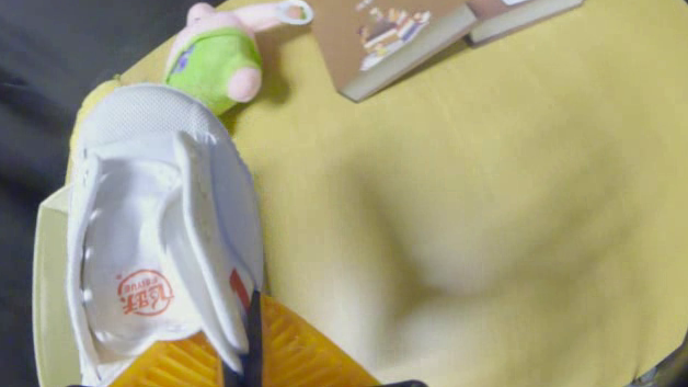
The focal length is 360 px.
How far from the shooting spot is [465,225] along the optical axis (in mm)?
311

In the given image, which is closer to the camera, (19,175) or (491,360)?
(491,360)

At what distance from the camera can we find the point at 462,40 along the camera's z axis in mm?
332

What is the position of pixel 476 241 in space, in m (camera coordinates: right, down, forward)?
(0.120, 0.050, 0.304)

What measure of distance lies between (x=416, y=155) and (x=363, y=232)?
0.10 metres

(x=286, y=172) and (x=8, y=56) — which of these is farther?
(x=8, y=56)

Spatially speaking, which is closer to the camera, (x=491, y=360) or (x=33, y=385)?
(x=491, y=360)

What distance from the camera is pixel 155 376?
0.08 meters

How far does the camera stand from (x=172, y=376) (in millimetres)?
83

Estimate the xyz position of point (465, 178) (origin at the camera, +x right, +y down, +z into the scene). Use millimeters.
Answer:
(113, -14, 320)

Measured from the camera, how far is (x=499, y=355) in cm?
26.5

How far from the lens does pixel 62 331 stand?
0.26m

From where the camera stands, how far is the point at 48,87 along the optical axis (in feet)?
2.19

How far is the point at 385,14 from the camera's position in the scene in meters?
0.32

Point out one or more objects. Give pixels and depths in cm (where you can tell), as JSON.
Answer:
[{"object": "white shoe", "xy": [161, 214]}, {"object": "small plush toy", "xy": [221, 56], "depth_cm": 34.3}, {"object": "yellow table", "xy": [523, 192], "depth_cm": 29.6}, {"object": "brown book", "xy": [379, 6], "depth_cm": 32.1}]

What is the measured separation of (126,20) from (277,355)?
83.4 centimetres

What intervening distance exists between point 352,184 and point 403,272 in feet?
0.36

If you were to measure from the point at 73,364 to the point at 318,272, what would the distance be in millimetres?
283
